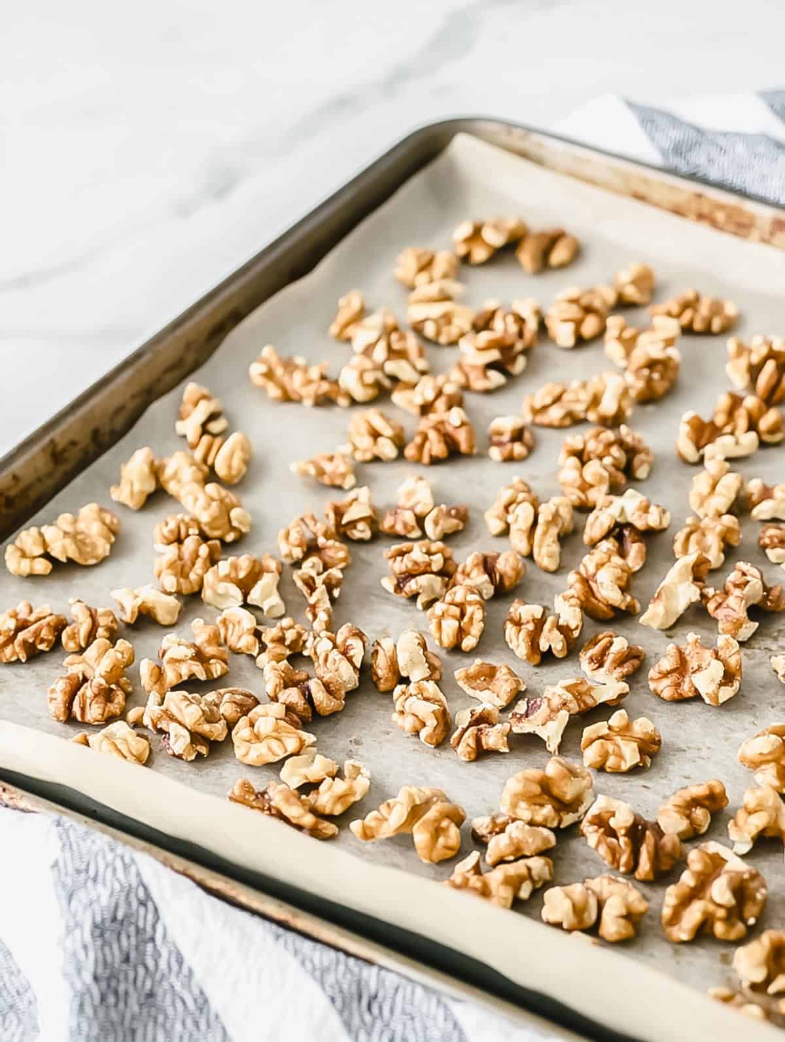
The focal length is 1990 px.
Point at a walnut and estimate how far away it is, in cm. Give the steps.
Position in the image: (562, 708)
Endpoints: (512, 729), (623, 683)
Span in pixels = √((623 - 512)² + (729 - 683)²) = 120 px
True span ≈ 2.9 cm
Depth = focal length × true span / span in pixels = 1990 × 2.9 / 120 = 48.1 cm
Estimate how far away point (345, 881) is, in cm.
43.3
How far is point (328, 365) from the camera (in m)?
0.600
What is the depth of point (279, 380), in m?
0.585
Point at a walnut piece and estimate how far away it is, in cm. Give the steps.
Position in the image: (416, 822)
Endpoints: (350, 822), (460, 827)
Span in pixels = √((460 - 350)² + (827 - 822)²) = 110 px
True span ≈ 2.5 cm
Depth = focal length × true span / span in pixels = 1990 × 2.5 / 110 = 45.2 cm
